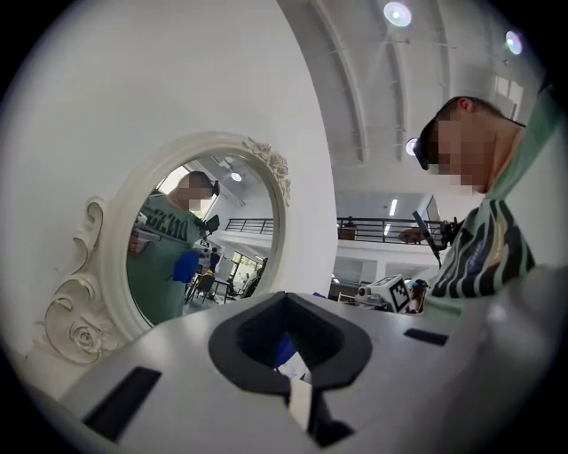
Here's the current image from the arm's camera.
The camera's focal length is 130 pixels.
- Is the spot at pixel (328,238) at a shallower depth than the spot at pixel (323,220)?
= no
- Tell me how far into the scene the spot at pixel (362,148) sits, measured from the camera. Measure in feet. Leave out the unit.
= 13.7
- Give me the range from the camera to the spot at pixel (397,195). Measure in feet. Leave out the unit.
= 14.9
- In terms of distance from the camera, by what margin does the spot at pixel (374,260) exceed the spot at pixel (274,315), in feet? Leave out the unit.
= 10.2
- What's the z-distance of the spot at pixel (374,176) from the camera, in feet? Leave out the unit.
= 15.1
